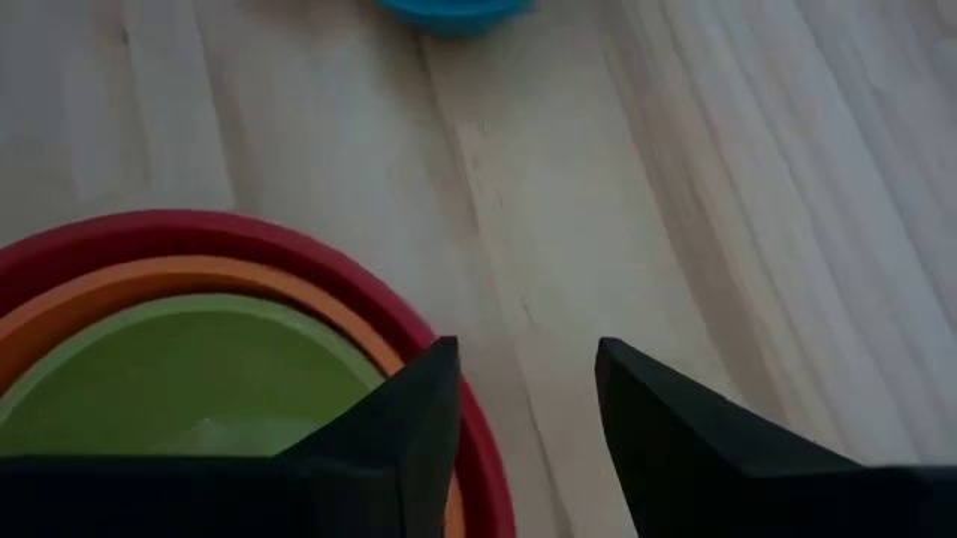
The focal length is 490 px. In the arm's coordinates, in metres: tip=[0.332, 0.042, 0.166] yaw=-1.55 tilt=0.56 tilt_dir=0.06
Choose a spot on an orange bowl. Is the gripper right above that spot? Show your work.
Orange bowl: at (141, 281)
Going straight down, the gripper lands at: (507, 364)
Offset right in the picture ≈ -0.144 m
Offset up in the picture ≈ 0.030 m
Picture right, in the arm's axes = (cos(yaw), sin(yaw)) = (cos(-1.55), sin(-1.55)) = (0.021, -1.000)
Picture up, in the arm's axes = (-sin(yaw), cos(yaw)) = (1.000, 0.021)
Move = offset right × picture right + offset up × picture up = -0.144 × (0.021, -1.000) + 0.030 × (1.000, 0.021) = (0.027, 0.145) m
Target = tip + move = (0.332, 0.042) + (0.027, 0.145) = (0.359, 0.187) m
Length of the move = √(0.027² + 0.145²) = 0.147 m
Lined up (within 0.02 m)? 0.147 ≥ 0.02, so no
